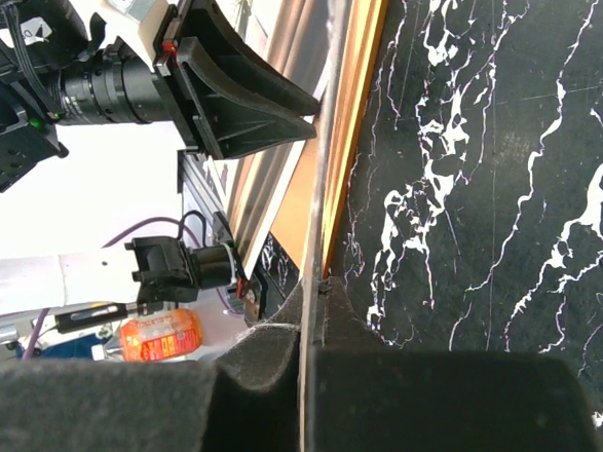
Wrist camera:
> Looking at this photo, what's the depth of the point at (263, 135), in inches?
14.5
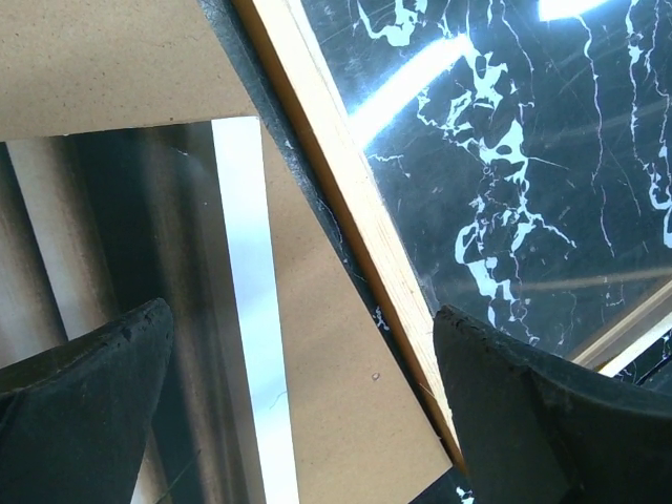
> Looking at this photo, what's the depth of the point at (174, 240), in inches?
6.5
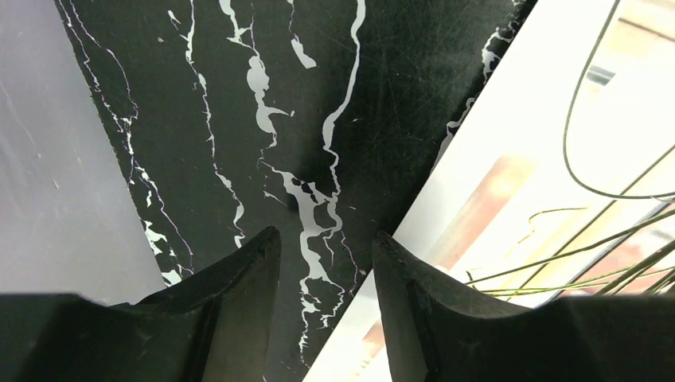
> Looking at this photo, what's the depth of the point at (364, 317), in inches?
7.1
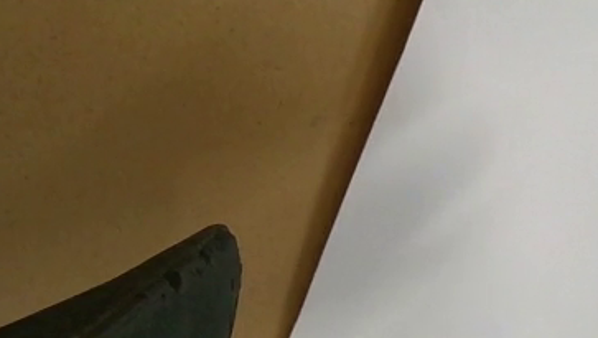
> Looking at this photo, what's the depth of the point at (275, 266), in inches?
8.1
